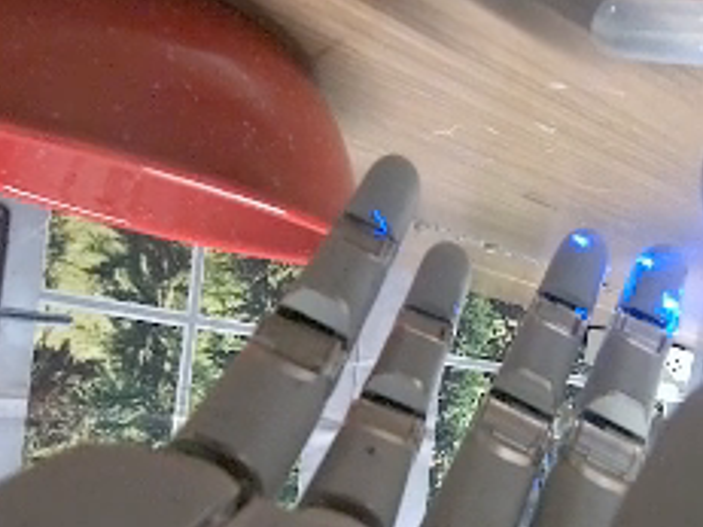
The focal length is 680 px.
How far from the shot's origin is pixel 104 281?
63.8 centimetres

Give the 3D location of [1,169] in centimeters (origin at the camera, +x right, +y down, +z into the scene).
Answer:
(-12.0, -2.7, 28.7)

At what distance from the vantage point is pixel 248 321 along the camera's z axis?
68.5cm

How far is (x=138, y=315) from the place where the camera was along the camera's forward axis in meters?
0.65

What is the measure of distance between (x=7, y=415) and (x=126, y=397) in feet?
0.28

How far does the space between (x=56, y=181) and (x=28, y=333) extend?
0.35 m

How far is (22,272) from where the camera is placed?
2.024ft

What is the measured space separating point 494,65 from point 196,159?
0.09 metres

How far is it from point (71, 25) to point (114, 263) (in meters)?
0.47

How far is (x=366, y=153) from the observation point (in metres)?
0.33

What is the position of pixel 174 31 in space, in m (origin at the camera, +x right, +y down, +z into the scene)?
(-0.041, -0.052, 0.199)

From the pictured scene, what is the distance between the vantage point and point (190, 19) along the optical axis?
0.668 ft

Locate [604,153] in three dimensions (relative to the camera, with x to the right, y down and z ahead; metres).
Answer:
(0.095, -0.038, 0.251)

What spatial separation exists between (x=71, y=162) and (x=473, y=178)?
16.4cm

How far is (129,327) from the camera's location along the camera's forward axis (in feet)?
2.11

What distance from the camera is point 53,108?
0.581ft

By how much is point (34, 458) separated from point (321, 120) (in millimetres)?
496

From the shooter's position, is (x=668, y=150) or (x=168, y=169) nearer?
(x=168, y=169)

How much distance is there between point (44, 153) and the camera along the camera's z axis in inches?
11.59
